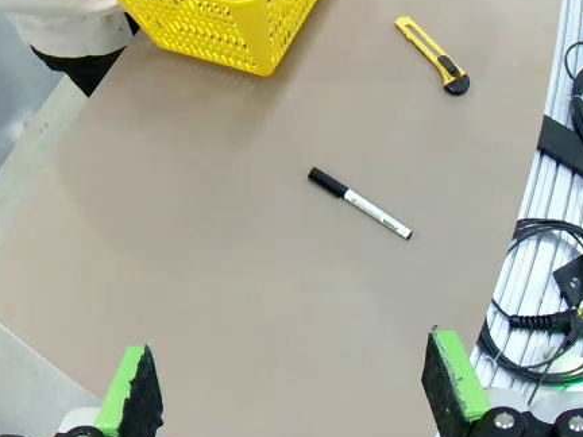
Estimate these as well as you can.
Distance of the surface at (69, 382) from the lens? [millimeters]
roughly 1392mm

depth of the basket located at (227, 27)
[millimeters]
roughly 516mm

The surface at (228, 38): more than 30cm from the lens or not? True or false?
true

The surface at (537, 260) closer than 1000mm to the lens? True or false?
true

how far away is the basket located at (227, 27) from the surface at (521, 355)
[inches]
roughly 21.9in

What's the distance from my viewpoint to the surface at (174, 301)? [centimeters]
roughly 53.6cm

